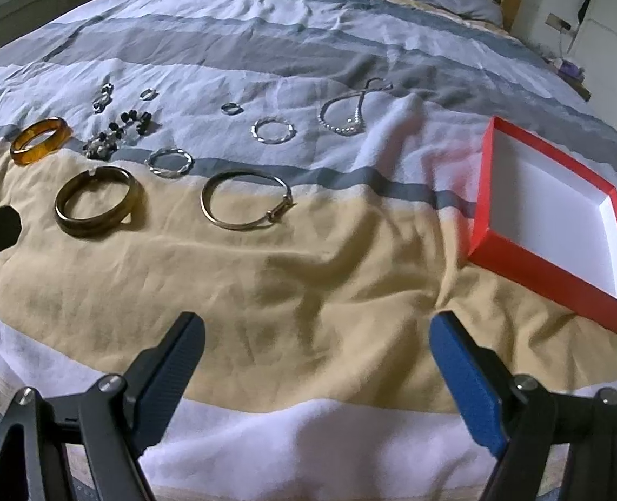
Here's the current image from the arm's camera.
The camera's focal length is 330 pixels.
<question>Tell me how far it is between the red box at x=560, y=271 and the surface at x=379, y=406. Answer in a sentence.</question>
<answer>The real-world distance between the red box at x=560, y=271 and the surface at x=379, y=406 is approximately 17 cm.</answer>
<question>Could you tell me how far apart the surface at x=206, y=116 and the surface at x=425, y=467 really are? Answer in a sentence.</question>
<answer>The distance of the surface at x=206, y=116 from the surface at x=425, y=467 is about 34 cm.</answer>
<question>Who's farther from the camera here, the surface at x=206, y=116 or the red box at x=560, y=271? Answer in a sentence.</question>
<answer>Looking at the surface at x=206, y=116 and the red box at x=560, y=271, the one further back is the surface at x=206, y=116.</answer>
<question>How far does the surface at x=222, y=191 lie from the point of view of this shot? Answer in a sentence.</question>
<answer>The estimated depth of the surface at x=222, y=191 from the camera is 25 cm.</answer>
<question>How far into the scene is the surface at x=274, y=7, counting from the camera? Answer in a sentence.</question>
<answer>Judging by eye, the surface at x=274, y=7 is 63 cm from the camera.</answer>
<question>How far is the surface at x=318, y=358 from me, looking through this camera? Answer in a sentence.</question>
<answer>Judging by eye, the surface at x=318, y=358 is 18 cm from the camera.</answer>
